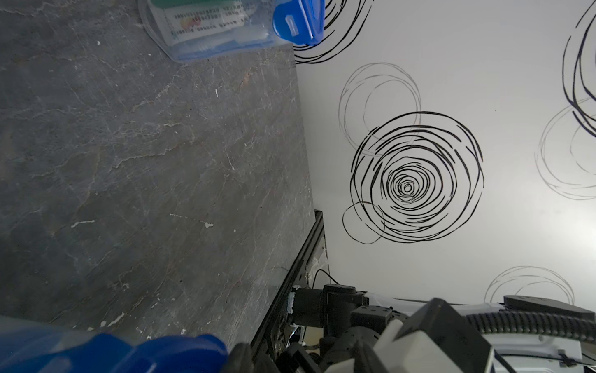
Which of these is closer to the viewer: point x=408, y=152 or point x=91, y=146? Reply in plain English.
Point x=91, y=146, I think.
Quick one: depth of point x=455, y=15? Round it. Reply in plain English.
It's 57 cm away.
Camera distance of point x=577, y=367? Round it. Reply in plain English.
It's 28 cm away.
Check whether the distance from the camera to point x=317, y=122 is below 100 cm. True or false?
True
Give the depth of point x=491, y=12 relative to the camera. Round it. Reply in plain English.
Somewhere near 55 cm.
what depth is point x=494, y=232 at
Round it. Reply in plain English.
I'd say 67 cm.
